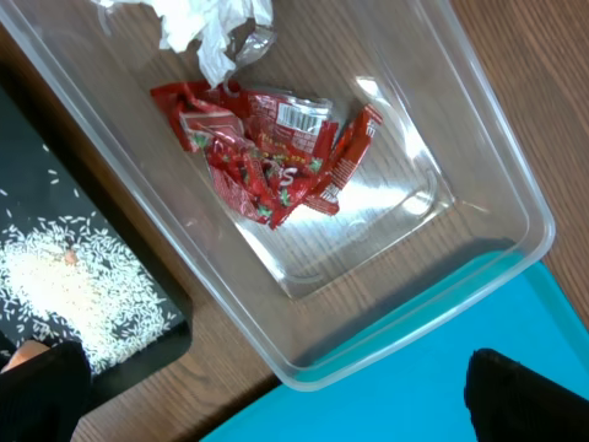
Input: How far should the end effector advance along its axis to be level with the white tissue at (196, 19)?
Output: 0.197m
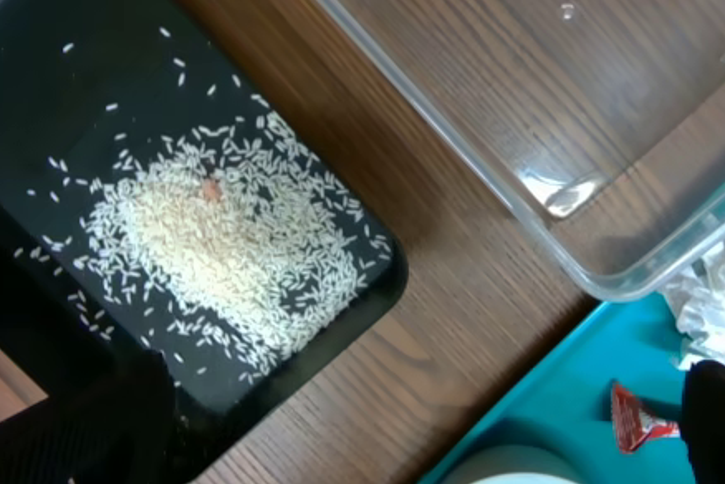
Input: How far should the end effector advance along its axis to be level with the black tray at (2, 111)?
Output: 0.209m
